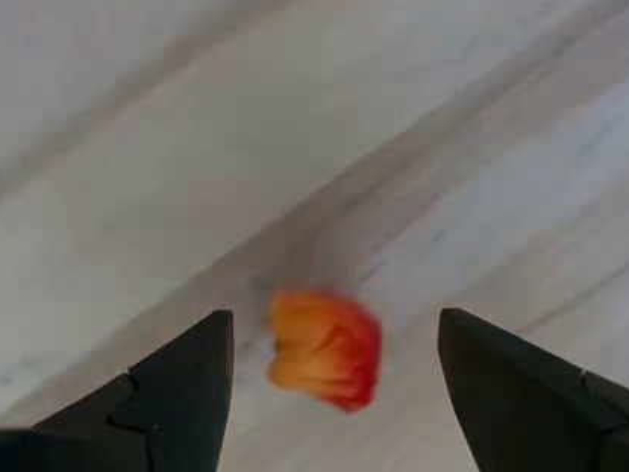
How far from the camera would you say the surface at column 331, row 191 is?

12.6 centimeters

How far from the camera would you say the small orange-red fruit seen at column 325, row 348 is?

11.5 centimeters

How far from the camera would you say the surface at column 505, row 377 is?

8.0 centimeters

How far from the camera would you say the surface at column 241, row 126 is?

11.7 centimeters

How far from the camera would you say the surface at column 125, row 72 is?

10.9 centimeters

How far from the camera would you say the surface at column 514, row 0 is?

12.1 centimeters

